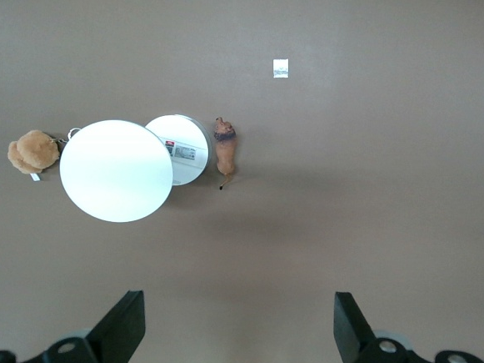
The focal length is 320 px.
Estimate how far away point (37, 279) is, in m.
0.62
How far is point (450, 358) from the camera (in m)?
0.10
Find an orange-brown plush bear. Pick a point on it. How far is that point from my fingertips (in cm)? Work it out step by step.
Where the fingertips would meet: at (240, 299), depth ≈ 16.4 cm
Orange-brown plush bear: at (35, 152), depth ≈ 52.8 cm
Ahead = object depth - fingertip depth = 52.8 - 16.4 = 36.4 cm
Right of the fingertips ≈ -36.2 cm
Down from the fingertips ≈ -10.3 cm
Total distance = sqrt(ahead^2 + right^2 + down^2) = sqrt(36.4^2 + (-36.2)^2 + (-10.3)^2) = 52.4 cm
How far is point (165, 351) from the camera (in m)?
0.66
